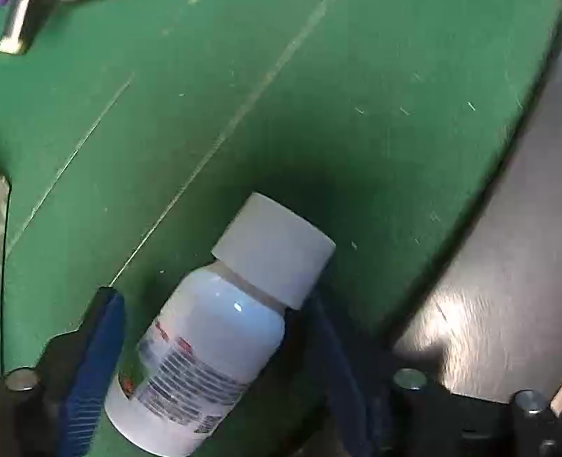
camera-to-white pill bottle near (215, 347) distance ... 4.1 inches
line length the white pill bottle near (215, 347) to the spot at (510, 349) ... 3.7 inches
the green felt table near (306, 61) depth value ... 5.8 inches
depth to the spot at (493, 74) ... 5.4 inches
distance the spot at (54, 308) to the green felt table near (306, 61) ... 5.3 inches
